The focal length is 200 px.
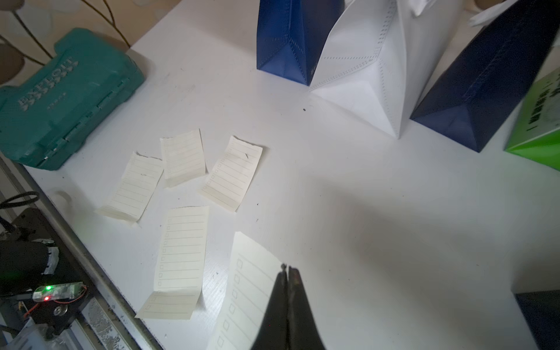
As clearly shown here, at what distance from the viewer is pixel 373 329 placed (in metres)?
0.229

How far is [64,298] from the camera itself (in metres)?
0.264

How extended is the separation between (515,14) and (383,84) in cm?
11.5

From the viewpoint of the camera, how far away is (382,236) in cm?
26.2

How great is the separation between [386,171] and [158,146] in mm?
390

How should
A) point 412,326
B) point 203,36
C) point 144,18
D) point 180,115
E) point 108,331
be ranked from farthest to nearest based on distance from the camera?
point 144,18 > point 203,36 > point 180,115 > point 108,331 > point 412,326

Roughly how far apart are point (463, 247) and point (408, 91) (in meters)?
0.199

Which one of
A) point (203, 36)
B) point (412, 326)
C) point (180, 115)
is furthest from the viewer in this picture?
point (203, 36)

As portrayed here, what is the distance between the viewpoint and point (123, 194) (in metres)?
0.333

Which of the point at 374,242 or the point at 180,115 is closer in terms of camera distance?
the point at 374,242

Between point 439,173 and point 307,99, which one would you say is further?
point 307,99

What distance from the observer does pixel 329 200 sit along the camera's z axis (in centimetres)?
28.7

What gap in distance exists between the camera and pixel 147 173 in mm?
342

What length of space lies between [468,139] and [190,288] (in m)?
0.432

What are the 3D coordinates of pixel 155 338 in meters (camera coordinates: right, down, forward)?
(-0.167, 0.202, 0.254)

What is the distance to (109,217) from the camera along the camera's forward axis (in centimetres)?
32.1

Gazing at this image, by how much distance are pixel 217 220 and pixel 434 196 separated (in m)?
0.312

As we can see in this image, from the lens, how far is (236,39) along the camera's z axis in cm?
43.9

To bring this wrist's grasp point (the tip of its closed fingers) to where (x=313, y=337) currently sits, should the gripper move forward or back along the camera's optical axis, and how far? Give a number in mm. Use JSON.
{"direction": "back", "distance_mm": 35}

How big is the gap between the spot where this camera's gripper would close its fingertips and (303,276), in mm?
181

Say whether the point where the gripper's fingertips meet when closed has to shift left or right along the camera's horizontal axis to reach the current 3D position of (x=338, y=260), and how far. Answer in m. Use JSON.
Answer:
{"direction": "right", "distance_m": 0.071}

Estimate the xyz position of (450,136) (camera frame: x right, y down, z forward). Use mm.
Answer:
(243, -47, 288)

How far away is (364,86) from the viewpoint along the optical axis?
0.908ft

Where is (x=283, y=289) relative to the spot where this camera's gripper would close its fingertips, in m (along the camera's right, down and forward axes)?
(-0.001, -0.005, -0.015)

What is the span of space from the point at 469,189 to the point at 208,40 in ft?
1.823

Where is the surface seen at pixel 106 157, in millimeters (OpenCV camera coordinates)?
(-334, -24, 366)

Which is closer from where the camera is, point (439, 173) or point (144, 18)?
point (439, 173)
